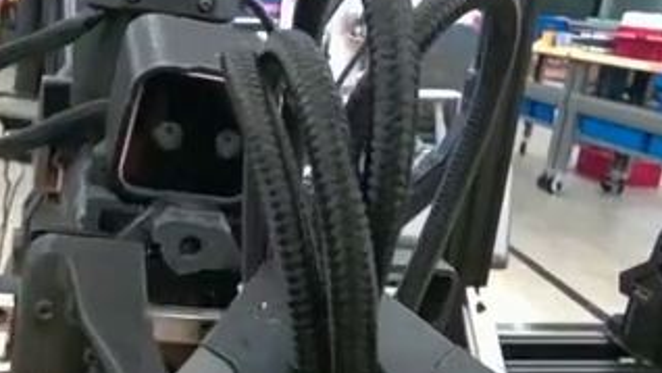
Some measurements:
1. Along the viewing direction, how far away is the point at column 194, row 338? Roughly is fine.
The camera is 0.2 m from the point at column 194, row 338.
2. The point at column 519, row 294 — depth? Roughly is fine.
The point at column 519, row 294 sits about 3.3 m away.
3. I'm trying to figure out if the point at column 302, row 265 or the point at column 602, row 211 is closer to the camera. Which?
That would be the point at column 302, row 265.
4. When you look at this picture and think about how far things are from the camera, which would you say is nearer, the point at column 529, row 309 or the point at column 596, row 65?
the point at column 529, row 309
5. Determine whether the point at column 529, row 192 is positioned at a distance of less than 2.1 m from the camera. Reply YES or NO.
NO
